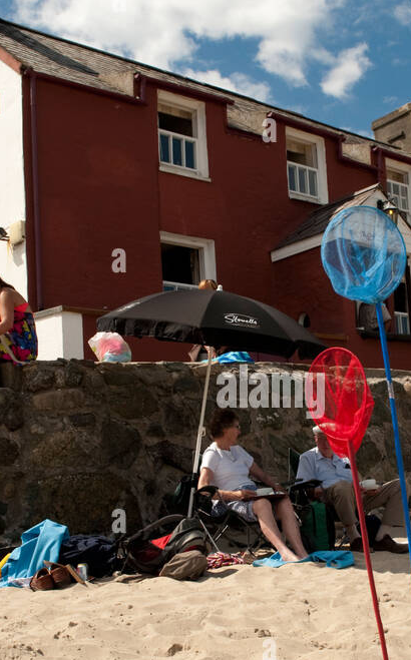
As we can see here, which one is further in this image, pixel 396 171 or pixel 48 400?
pixel 396 171

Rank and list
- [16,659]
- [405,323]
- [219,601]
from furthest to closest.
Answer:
[405,323], [219,601], [16,659]

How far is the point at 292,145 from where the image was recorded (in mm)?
16960

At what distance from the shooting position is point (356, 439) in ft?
9.41

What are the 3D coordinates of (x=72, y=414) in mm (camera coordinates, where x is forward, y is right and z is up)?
(6301, -982, -633)

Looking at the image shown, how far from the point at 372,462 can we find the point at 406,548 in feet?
5.60

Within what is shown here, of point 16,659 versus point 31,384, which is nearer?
point 16,659

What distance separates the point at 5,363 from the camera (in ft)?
20.5

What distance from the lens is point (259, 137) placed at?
15913mm

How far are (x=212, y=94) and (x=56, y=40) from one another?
3.28 metres

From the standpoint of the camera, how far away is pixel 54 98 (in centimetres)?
1335

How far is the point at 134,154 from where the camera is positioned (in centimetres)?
1403

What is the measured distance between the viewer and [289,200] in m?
16.1

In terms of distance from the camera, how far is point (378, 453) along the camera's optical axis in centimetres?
786

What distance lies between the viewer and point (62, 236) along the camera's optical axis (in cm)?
1284

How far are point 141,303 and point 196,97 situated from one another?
9.44 meters

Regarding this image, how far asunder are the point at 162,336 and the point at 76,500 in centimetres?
136

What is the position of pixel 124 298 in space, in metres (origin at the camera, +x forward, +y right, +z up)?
(13.18, -1.22, 0.45)

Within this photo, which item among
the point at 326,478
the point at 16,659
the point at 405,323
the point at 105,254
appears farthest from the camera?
the point at 405,323

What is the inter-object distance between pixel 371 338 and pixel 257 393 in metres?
7.84

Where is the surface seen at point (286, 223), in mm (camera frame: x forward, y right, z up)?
(15918, 1516, 1946)

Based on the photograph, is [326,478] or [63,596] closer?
[63,596]

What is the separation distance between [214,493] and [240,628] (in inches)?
76.7
